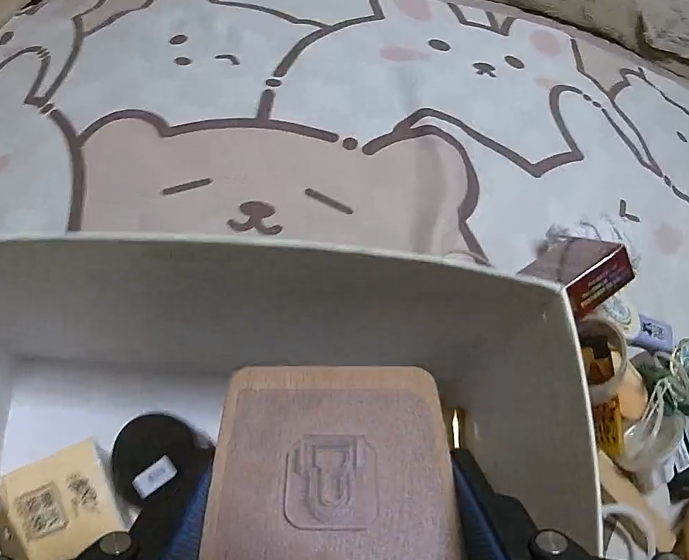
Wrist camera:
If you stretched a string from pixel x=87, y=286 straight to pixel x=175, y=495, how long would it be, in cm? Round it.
9cm
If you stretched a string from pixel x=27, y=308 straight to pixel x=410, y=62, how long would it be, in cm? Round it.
39cm
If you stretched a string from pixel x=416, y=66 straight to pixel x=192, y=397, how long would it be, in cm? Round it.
36cm
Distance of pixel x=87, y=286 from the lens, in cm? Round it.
About 14cm.
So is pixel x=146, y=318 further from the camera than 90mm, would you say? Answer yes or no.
Yes.
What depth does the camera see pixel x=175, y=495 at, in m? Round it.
About 0.08m.
